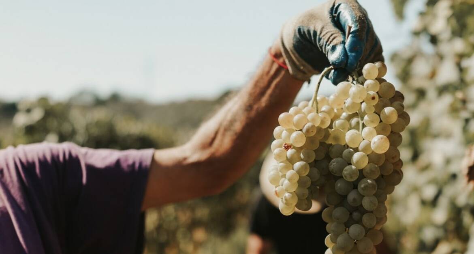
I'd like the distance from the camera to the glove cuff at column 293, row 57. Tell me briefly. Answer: Approximately 104.8 centimetres.
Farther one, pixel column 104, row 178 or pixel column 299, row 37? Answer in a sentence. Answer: Pixel column 104, row 178 is the farther one.
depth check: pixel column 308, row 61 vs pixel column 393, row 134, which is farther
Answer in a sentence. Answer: Pixel column 308, row 61 is the farther one.
